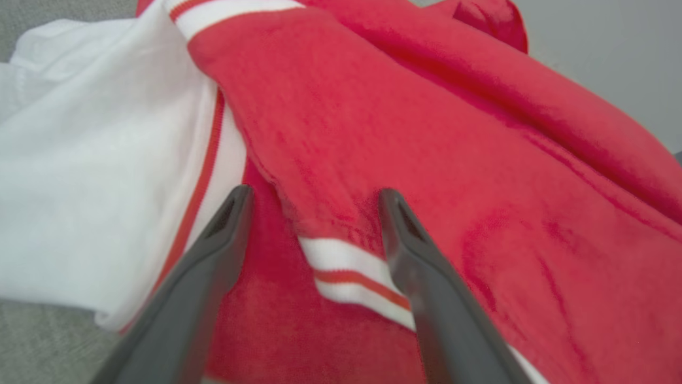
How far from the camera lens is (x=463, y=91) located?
0.506 ft

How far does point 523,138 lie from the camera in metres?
0.156

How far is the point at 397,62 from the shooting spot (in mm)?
155

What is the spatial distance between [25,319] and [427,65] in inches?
7.33

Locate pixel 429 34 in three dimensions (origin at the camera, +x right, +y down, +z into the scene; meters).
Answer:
(0.041, -0.074, 0.149)

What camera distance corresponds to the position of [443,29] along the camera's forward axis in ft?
0.483

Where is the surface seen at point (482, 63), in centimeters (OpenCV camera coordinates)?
(6.5, -5.9, 14.8)

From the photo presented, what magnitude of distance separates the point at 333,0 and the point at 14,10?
14.4 cm

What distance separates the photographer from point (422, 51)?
0.151 m

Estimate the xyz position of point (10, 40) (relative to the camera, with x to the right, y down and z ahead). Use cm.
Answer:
(-14.0, -6.4, 11.7)

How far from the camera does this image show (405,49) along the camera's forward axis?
152mm

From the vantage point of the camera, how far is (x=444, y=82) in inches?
6.08

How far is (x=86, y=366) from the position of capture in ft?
0.315

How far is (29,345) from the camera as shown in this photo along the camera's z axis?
0.094 meters
